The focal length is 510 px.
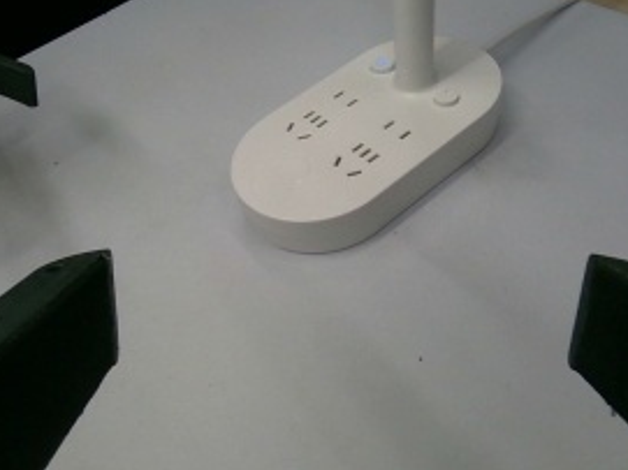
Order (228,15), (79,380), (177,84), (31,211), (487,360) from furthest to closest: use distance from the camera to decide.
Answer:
(228,15) > (177,84) > (31,211) > (487,360) > (79,380)

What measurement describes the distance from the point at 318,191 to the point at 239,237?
0.061 m

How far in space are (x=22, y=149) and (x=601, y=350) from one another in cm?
42.3

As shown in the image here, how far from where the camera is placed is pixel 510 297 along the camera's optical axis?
0.813 feet

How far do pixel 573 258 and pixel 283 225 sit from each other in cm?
14.5

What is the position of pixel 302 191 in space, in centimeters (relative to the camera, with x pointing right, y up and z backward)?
(-0.6, 2.4, -27.0)

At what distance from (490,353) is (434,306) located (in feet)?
0.109

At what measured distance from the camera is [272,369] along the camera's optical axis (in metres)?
0.246

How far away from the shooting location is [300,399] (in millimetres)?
235

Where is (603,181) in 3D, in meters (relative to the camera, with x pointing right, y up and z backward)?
(0.157, 0.029, -0.279)

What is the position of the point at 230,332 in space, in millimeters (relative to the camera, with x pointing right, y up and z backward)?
(-44, -51, -262)

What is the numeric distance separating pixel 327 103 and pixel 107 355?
24.9 cm

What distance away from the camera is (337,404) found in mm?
231

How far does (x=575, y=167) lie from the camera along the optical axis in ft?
0.944

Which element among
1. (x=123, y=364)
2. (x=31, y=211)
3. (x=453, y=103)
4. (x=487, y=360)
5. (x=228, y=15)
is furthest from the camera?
(x=228, y=15)

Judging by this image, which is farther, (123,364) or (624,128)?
(624,128)

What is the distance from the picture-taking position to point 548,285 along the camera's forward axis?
24.8 cm

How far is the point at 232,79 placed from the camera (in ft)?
1.294

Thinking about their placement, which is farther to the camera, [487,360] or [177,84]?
[177,84]

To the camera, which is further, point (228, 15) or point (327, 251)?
point (228, 15)

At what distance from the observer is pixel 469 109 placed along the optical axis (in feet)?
0.936

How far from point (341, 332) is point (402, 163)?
9.4 cm

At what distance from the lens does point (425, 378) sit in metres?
0.231
